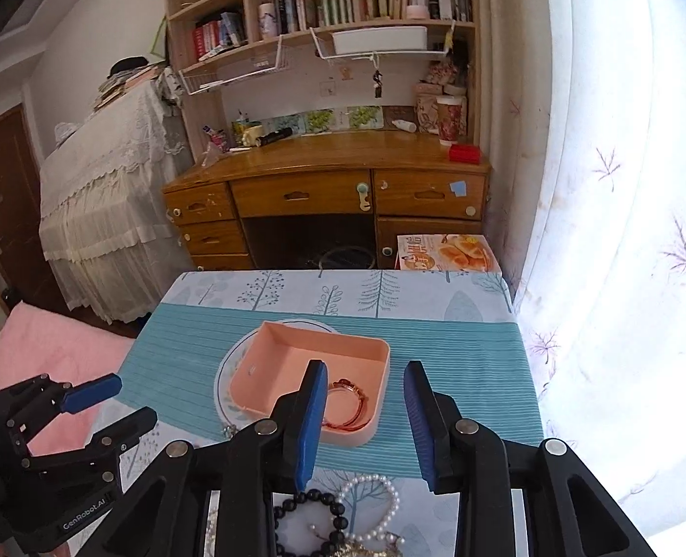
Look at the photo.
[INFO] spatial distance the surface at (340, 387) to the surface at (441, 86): 117 cm
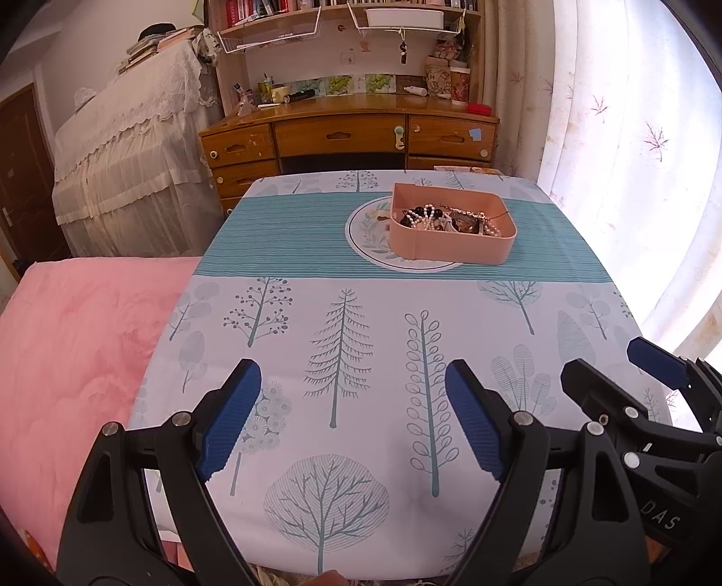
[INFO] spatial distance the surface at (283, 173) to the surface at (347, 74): 70 cm
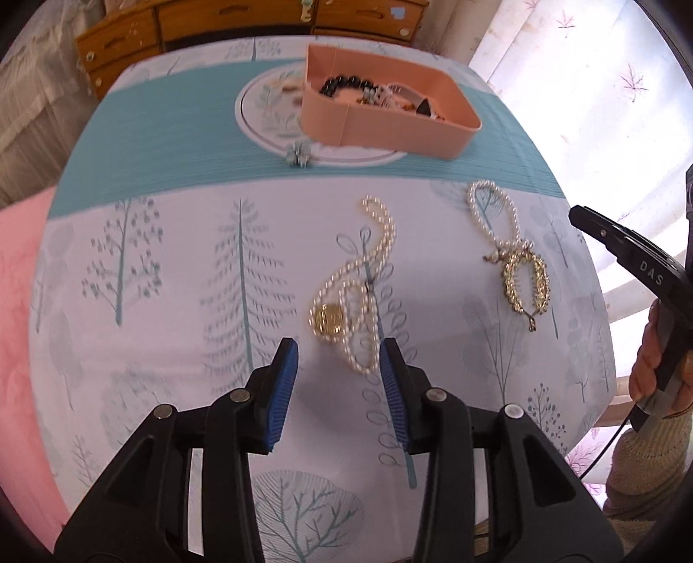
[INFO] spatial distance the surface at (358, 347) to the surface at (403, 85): 31 cm
